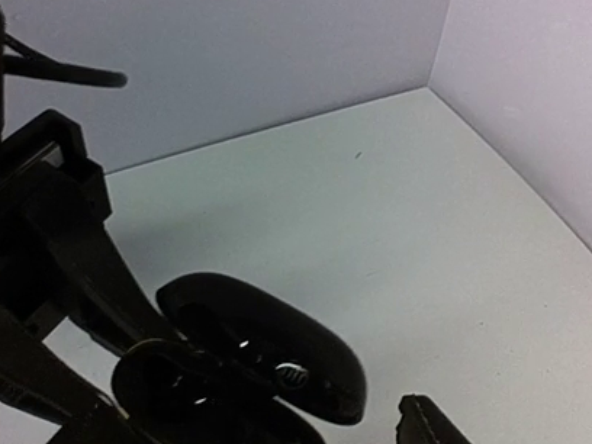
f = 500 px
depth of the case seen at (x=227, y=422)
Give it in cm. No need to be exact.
The depth is 11 centimeters.
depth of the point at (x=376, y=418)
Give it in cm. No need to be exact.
The depth is 42 centimeters.
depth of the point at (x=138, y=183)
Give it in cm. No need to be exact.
The depth is 58 centimeters.
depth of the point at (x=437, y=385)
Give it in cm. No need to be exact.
The depth is 45 centimeters.
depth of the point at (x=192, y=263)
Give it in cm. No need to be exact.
The depth is 51 centimeters.
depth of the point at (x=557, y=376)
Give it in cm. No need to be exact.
The depth is 46 centimeters.
